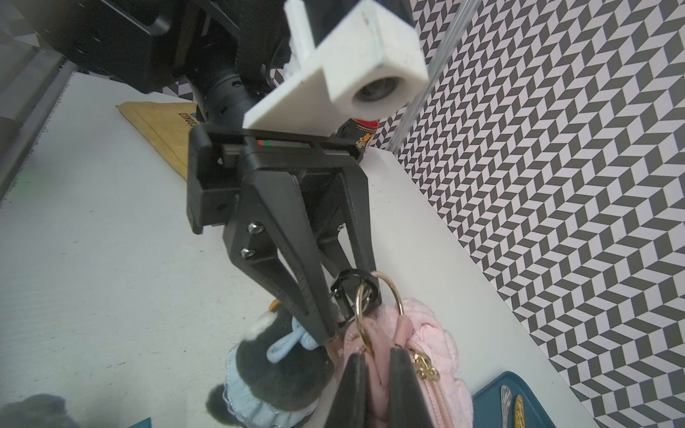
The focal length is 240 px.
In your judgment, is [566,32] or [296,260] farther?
[566,32]

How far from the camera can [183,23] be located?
136 mm

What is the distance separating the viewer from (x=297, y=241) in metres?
0.110

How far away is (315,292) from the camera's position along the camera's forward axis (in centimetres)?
11.2

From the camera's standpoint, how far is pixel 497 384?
14.14 inches

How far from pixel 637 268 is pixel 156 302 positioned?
2.135 ft

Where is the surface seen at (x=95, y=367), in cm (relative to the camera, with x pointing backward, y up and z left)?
(-18.8, -10.7, 20.5)

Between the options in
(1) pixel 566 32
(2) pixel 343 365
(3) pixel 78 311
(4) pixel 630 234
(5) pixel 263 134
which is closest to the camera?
(2) pixel 343 365

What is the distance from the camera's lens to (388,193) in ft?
2.063

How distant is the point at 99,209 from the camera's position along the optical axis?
0.268m

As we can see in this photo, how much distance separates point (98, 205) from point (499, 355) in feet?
1.996

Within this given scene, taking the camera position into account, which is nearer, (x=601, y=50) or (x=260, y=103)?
(x=260, y=103)

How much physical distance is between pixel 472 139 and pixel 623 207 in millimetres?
302

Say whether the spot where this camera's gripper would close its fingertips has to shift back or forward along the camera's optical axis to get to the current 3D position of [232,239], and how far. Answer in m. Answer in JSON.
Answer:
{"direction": "forward", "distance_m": 0.032}

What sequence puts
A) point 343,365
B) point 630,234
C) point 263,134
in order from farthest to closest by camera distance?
point 630,234 > point 263,134 > point 343,365

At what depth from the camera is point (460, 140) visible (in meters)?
0.617

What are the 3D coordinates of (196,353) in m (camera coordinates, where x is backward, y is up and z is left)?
(-0.222, -0.115, 0.147)

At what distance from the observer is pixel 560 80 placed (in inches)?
17.88

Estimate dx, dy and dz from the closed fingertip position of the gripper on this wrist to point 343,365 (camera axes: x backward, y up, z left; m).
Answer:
(-0.005, -0.006, 0.005)

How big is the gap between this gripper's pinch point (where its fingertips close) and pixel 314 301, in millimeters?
30

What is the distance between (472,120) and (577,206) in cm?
28.5

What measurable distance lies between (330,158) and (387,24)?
0.074 metres

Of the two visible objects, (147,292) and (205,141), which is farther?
(147,292)

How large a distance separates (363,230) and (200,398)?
20.4 cm

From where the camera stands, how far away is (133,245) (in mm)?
259

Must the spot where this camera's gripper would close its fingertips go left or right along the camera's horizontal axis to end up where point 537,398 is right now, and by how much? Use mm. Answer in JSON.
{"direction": "right", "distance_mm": 296}

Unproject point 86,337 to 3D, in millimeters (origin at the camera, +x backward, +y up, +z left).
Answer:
(-197, -89, 222)
